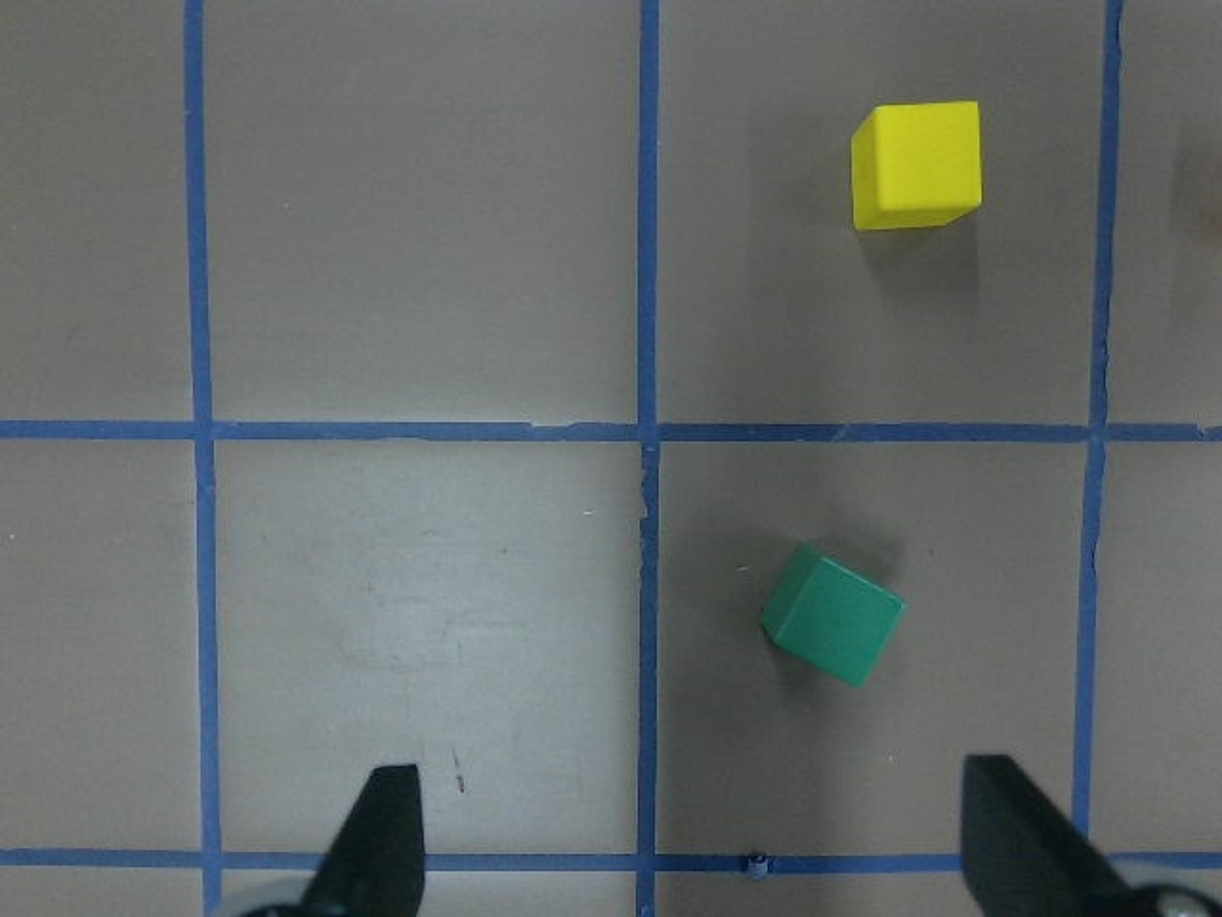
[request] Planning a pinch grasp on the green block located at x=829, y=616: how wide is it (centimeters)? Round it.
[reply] 6
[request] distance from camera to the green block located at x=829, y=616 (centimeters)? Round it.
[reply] 43
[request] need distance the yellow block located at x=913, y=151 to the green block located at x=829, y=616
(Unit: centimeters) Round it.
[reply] 22
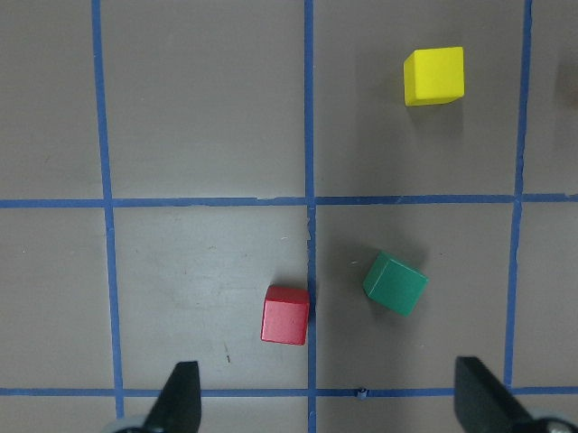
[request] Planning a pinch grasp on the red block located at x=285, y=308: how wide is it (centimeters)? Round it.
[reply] 5
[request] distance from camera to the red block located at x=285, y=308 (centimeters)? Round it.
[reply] 45
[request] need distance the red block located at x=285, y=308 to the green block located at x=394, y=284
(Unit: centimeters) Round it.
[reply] 12
